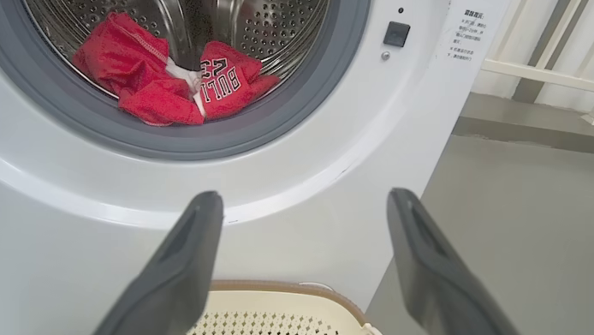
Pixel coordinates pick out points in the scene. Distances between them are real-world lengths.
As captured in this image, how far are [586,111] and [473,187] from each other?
990 mm

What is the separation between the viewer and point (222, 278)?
51.8 cm

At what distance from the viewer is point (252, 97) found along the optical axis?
0.473 m

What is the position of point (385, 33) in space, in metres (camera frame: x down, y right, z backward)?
(-0.128, 0.085, -0.400)

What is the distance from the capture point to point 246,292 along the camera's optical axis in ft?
1.728

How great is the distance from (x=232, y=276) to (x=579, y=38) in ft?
5.480

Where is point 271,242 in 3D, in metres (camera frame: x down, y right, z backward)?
(0.091, -0.030, -0.502)

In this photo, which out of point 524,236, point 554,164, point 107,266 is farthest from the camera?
point 554,164

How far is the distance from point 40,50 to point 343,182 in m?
0.329

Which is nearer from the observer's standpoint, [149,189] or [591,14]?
[149,189]

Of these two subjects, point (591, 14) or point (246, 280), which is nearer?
point (246, 280)

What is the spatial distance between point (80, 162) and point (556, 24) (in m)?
1.663

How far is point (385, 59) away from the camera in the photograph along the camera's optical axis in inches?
16.33

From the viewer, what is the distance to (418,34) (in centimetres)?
40.5

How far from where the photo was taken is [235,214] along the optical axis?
1.569ft

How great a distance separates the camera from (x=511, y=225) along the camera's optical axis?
1043mm

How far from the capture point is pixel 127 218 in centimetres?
45.0

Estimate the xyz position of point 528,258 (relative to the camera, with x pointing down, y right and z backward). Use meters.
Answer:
(0.210, 0.533, -0.946)

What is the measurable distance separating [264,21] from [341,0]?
356 millimetres

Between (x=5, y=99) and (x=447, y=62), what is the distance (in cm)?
41.4

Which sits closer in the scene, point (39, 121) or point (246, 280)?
point (39, 121)

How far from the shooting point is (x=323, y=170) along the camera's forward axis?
1.544 ft

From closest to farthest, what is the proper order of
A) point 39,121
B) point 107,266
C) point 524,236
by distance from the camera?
point 39,121 → point 107,266 → point 524,236
